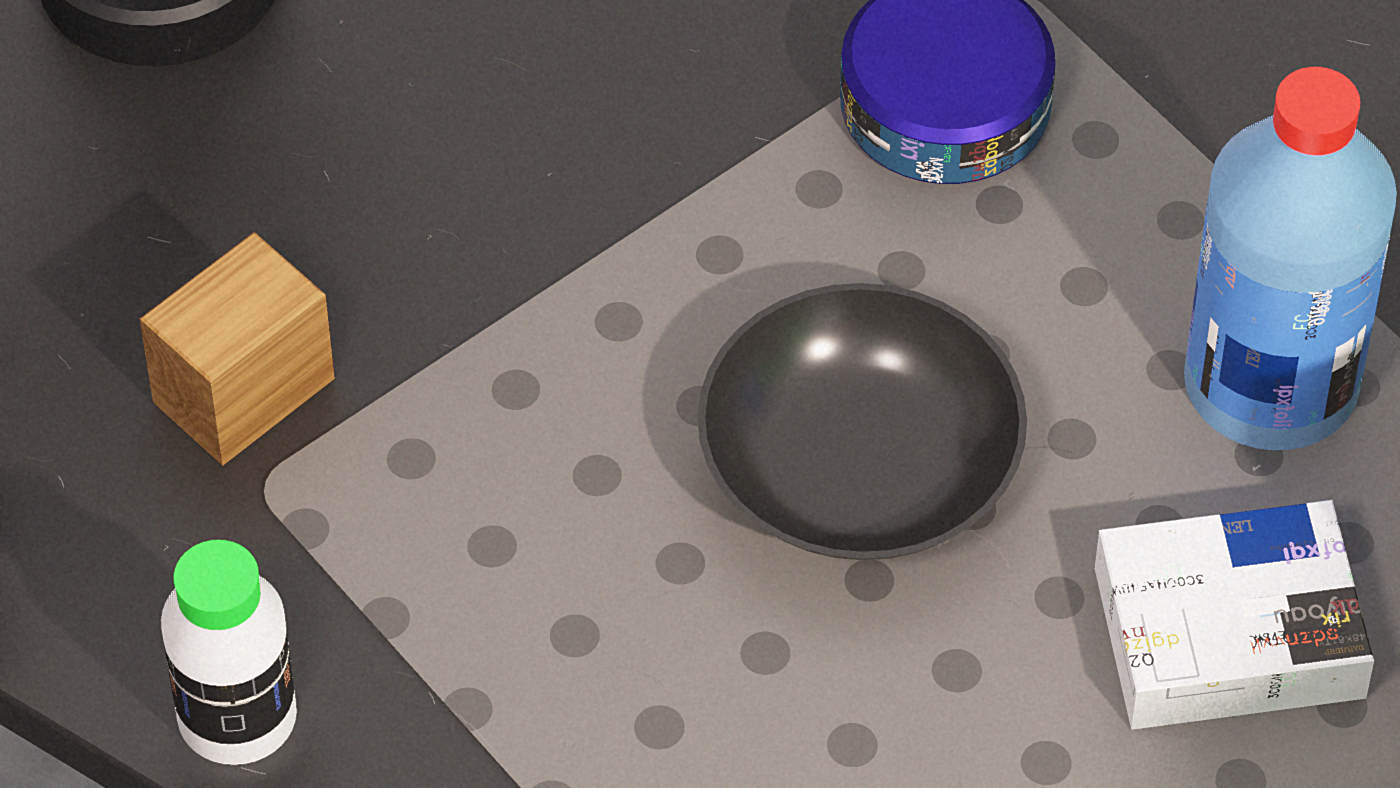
Q1. For the log: distance between point (x=563, y=194) and the box at pixel (x=1233, y=614)? In feet, please.
A1. 1.1 feet

Q2. Please report the distance between the lens and the can at pixel (x=947, y=86). In feet, please.
A2. 6.6 feet

Q3. what is distance of the box at pixel (x=1233, y=614) to the camera
In feet, please.
A3. 6.2 feet

Q4. need distance the bowl at pixel (x=862, y=421) to the can at pixel (x=947, y=86)
In feet, please.
A4. 0.5 feet

Q5. How far into the scene is the bowl at pixel (x=862, y=421), counting from the camera? In feet, please.
A5. 6.5 feet

Q6. What's the depth of the bottle at pixel (x=1290, y=269) in this frame? In feet, please.
A6. 6.1 feet

